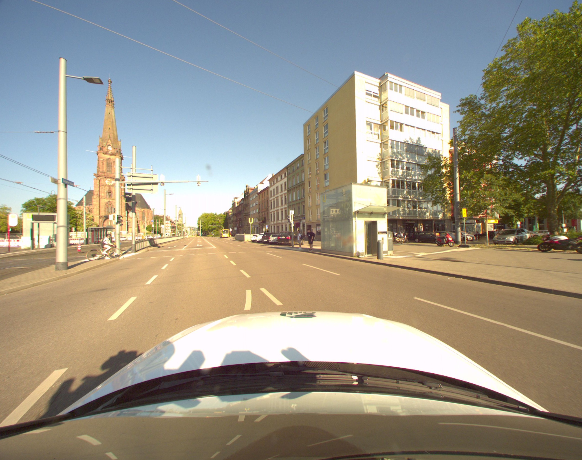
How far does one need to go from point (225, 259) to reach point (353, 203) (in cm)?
796

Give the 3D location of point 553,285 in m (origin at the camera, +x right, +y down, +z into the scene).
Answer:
(6.69, 1.45, 5.63)

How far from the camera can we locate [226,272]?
8277mm

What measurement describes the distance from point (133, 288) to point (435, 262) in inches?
454

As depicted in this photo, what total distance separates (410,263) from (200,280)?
339 inches

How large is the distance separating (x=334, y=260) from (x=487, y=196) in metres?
15.7

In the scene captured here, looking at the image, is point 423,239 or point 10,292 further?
point 423,239

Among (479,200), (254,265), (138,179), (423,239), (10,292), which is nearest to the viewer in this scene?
(10,292)

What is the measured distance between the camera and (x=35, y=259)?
1591 centimetres

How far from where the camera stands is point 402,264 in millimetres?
9263

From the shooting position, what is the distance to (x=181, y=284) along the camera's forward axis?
21.8 feet

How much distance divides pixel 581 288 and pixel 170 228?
6566 cm

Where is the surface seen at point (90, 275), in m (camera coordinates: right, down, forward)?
(-7.99, 1.80, 8.49)

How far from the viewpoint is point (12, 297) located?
5587mm

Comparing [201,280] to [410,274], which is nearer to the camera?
[201,280]

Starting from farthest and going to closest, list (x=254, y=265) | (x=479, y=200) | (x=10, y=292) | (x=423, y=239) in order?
(x=423, y=239) → (x=479, y=200) → (x=254, y=265) → (x=10, y=292)

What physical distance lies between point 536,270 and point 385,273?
5501mm

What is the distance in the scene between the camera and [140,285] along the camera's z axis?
22.1ft

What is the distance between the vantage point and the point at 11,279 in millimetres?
8365

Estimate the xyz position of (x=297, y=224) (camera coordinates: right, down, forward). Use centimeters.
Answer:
(52, -76, 4473)

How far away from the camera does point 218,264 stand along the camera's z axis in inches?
409

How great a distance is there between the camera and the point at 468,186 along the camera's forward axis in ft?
68.1

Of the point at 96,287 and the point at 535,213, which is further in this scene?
the point at 535,213
